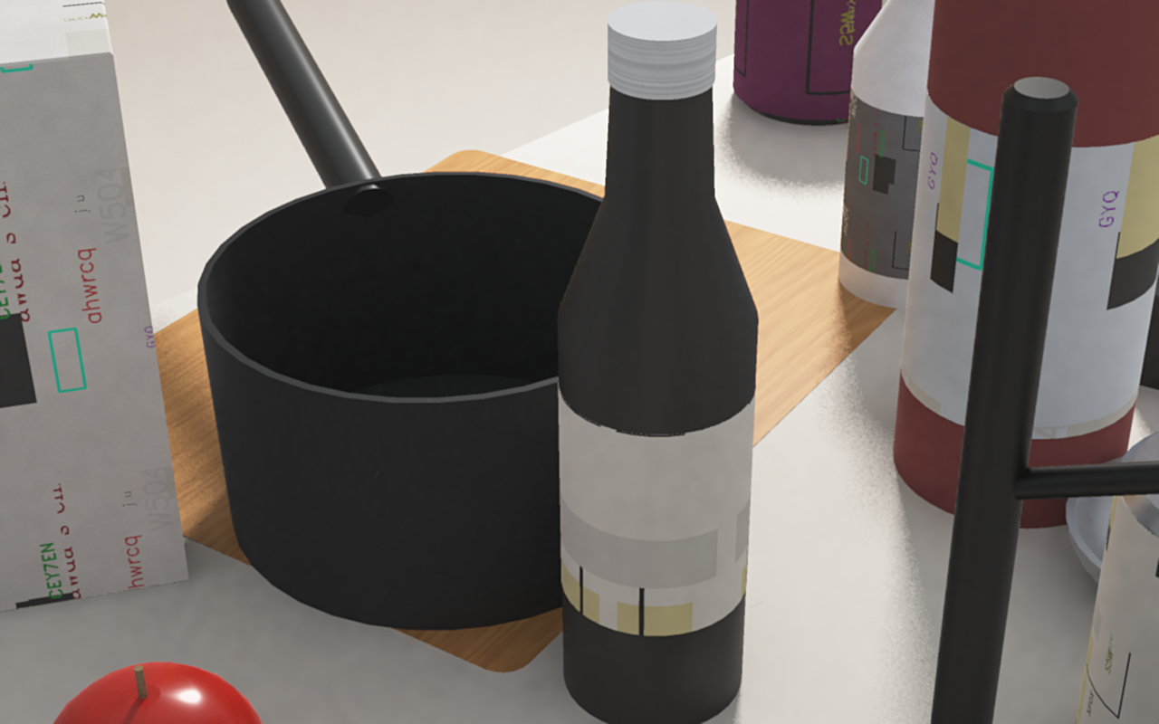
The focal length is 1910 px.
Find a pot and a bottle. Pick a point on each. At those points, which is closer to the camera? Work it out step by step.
Pot: at (391, 326), depth ~ 77.9 cm
Bottle: at (656, 397), depth ~ 55.0 cm
Compare the depths: 55.0 < 77.9
Closer to the camera: bottle
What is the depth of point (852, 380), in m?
0.798
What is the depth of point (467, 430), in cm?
61.6
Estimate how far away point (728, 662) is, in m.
0.616
